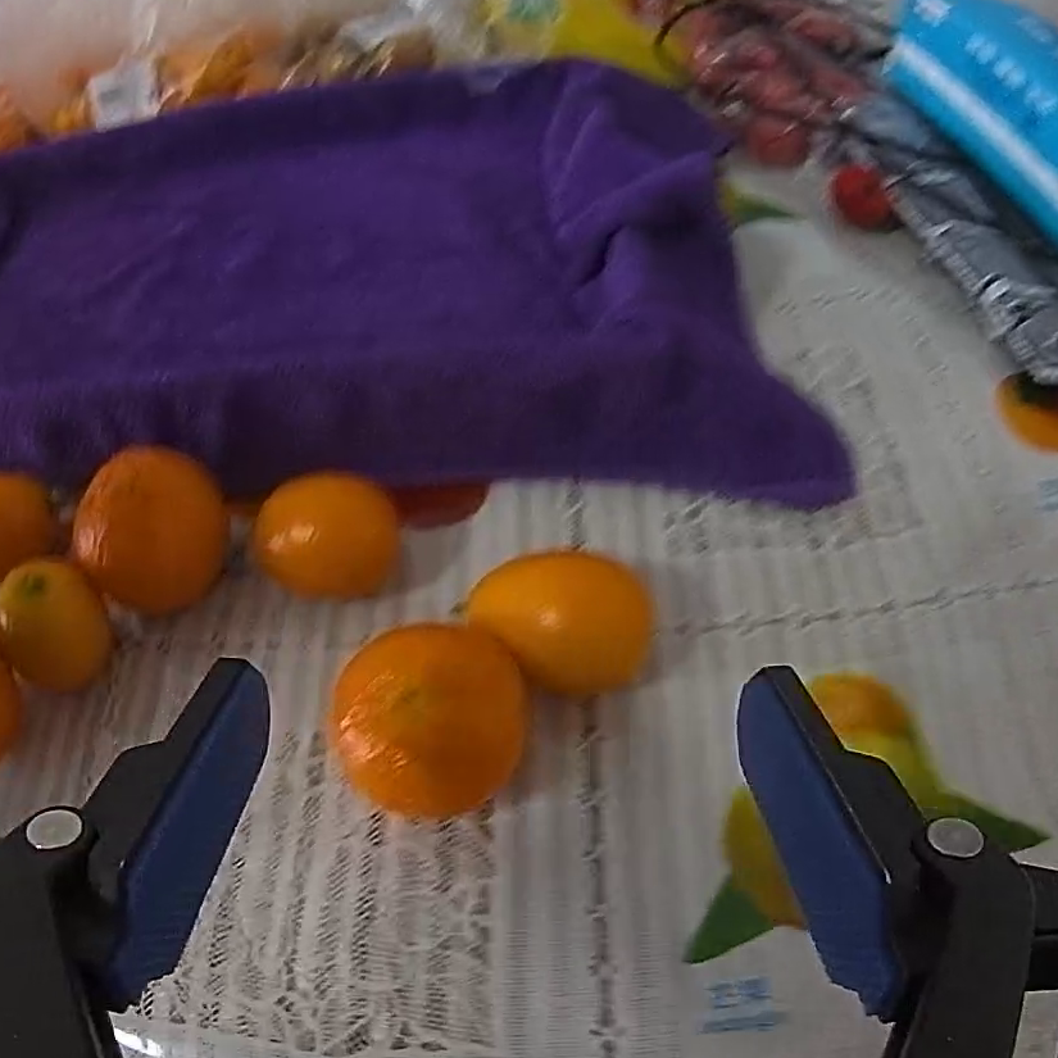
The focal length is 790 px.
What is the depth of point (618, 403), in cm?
20.2
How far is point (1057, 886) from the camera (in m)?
0.062
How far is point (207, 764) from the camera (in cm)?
8.6
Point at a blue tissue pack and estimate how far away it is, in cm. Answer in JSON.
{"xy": [1052, 122], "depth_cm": 23.3}
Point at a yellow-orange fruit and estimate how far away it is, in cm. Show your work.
Position in the image: (566, 618)
Edge pixels: (511, 559), (639, 678)
Apparent size = √((639 - 511)² + (678 - 559)²) = 175 px
Real size ≈ 3.8 cm
Distance from the camera = focal length · real size / apparent size = 790 · 3.8 / 175 = 17.2 cm
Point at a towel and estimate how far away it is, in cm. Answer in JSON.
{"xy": [281, 313], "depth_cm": 27.1}
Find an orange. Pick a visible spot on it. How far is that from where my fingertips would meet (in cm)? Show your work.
Where the fingertips would meet: pixel (507, 687), depth ≈ 12.9 cm
Orange: pixel (430, 716), depth ≈ 14.7 cm
Forward = object depth - fingertip depth = 14.7 - 12.9 = 1.8 cm
Right of the fingertips ≈ -1.5 cm
Down from the fingertips ≈ 1.1 cm
Total distance = √(forward² + right² + down²) = √(1.8² + (-1.5)² + 1.1²) = 2.6 cm
